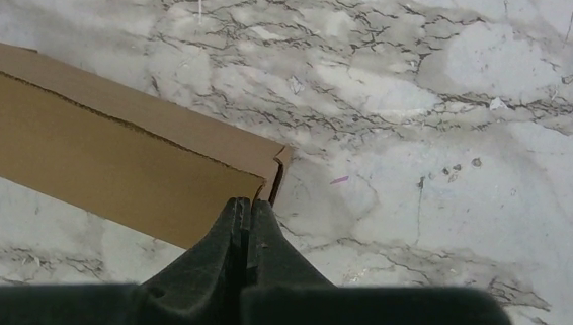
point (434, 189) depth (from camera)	27.5 cm.
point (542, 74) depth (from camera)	26.7 cm.
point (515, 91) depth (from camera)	26.9 cm.
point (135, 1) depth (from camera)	27.5 cm.
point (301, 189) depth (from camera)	27.9 cm.
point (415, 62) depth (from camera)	27.0 cm.
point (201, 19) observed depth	27.4 cm.
